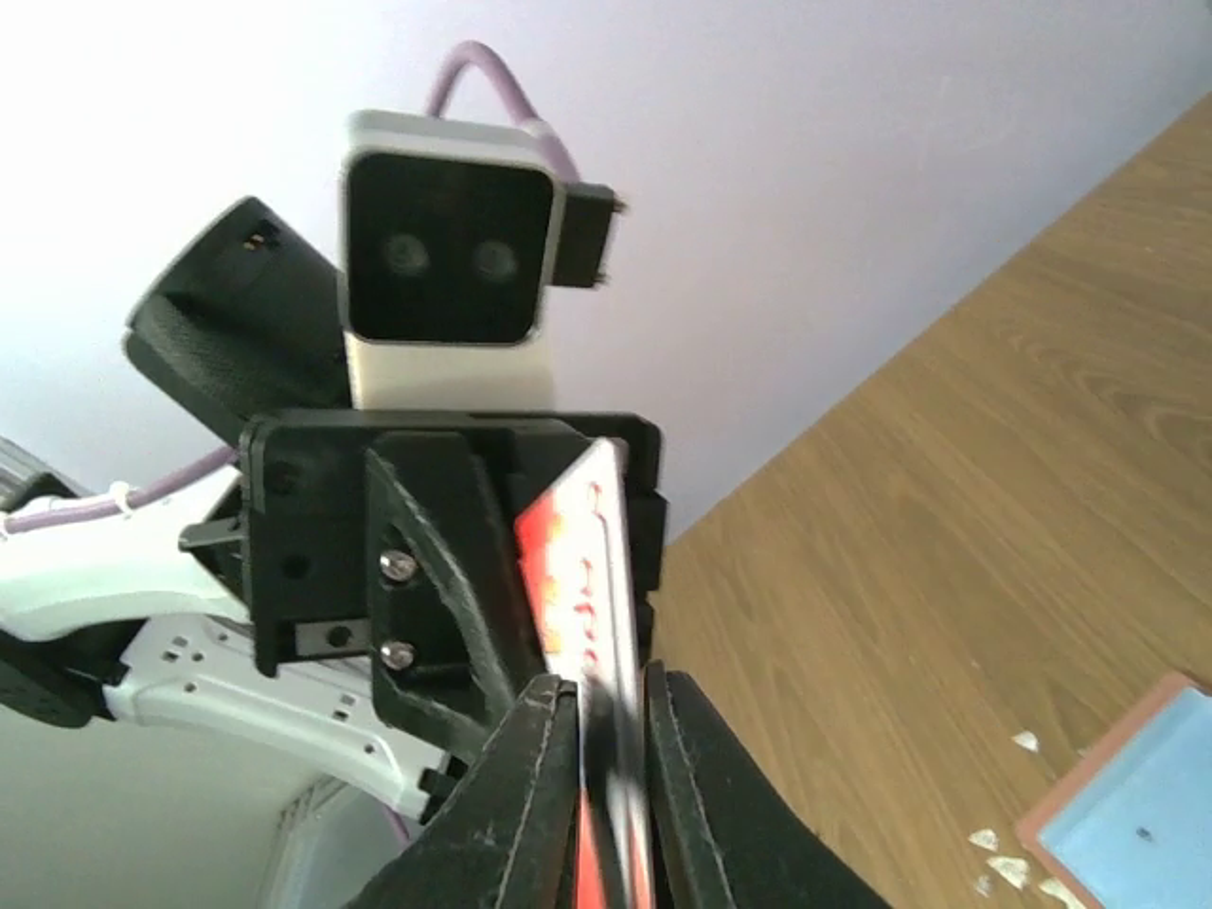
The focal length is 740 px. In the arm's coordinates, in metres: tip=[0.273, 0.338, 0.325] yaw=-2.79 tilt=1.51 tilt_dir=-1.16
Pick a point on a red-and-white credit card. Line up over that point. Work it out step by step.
Red-and-white credit card: at (574, 531)
Going straight down, the gripper lands at: (612, 712)
Error right in the picture ≈ 0.007 m, ignoring height (the point only appears left of the landing spot because of the viewpoint)
Error up in the picture ≈ 0.019 m
Picture right, in the arm's axes = (cos(yaw), sin(yaw)) = (cos(-2.79), sin(-2.79)) = (-0.939, -0.344)
Picture up, in the arm's axes = (-sin(yaw), cos(yaw)) = (0.344, -0.939)
Move = error right * picture right + error up * picture up = 0.007 * (-0.939, -0.344) + 0.019 * (0.344, -0.939) = (0.000, -0.020) m
Goal = tip + move = (0.273, 0.338) + (0.000, -0.020) = (0.273, 0.318) m
Distance to move = sqrt(0.000^2 + (-0.020)^2) = 0.02000 m
Lined up before the move (within 0.02 m)? 0.02000 >= 0.02, so no
